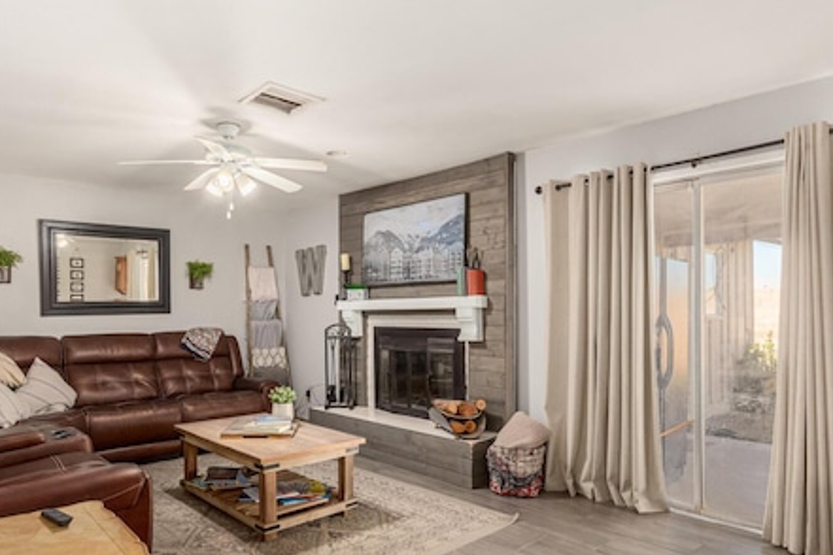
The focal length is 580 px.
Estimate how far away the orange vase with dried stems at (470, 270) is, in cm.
471.9
